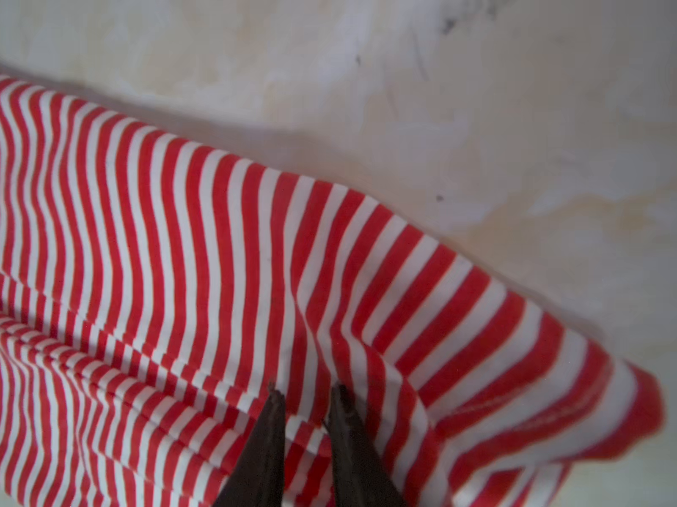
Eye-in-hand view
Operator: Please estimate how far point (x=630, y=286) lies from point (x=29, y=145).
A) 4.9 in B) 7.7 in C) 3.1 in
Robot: B) 7.7 in
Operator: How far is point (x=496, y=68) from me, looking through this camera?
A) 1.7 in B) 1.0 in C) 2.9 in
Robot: C) 2.9 in
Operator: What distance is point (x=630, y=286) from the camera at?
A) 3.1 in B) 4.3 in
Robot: A) 3.1 in
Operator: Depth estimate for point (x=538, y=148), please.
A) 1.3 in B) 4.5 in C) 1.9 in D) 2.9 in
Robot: D) 2.9 in
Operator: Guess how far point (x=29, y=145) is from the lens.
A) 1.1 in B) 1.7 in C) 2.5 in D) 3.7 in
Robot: D) 3.7 in
